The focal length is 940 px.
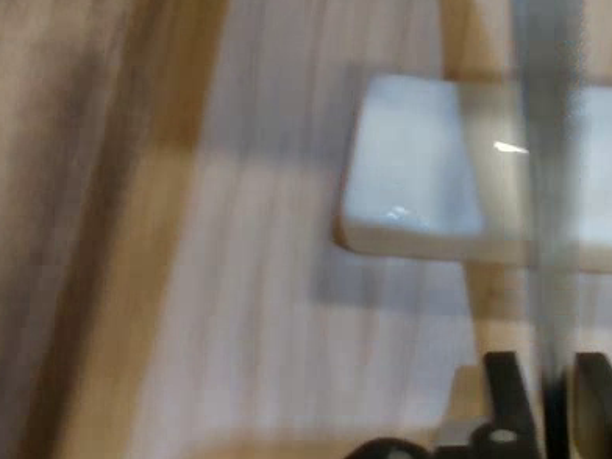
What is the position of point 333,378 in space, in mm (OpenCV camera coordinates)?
(7, 38, 237)

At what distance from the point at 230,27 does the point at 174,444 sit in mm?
114

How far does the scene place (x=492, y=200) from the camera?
0.23m

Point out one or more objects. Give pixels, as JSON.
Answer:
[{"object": "blade", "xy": [545, 131]}]

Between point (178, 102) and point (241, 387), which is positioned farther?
point (178, 102)

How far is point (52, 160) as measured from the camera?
142mm

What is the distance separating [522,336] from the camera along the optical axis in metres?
0.23

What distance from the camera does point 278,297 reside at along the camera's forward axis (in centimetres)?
24.5

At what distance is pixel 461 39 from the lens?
255mm

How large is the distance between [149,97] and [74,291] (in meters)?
0.04

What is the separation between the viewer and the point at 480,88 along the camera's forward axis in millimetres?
239

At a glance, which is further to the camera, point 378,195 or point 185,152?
point 185,152

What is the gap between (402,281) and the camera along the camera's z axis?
240 millimetres

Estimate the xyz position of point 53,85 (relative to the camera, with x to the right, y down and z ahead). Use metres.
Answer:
(-0.037, -0.022, 0.146)

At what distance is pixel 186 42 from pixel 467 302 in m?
0.11

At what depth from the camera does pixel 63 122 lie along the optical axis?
144 millimetres

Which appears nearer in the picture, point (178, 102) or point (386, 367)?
point (386, 367)

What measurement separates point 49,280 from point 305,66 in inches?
5.47
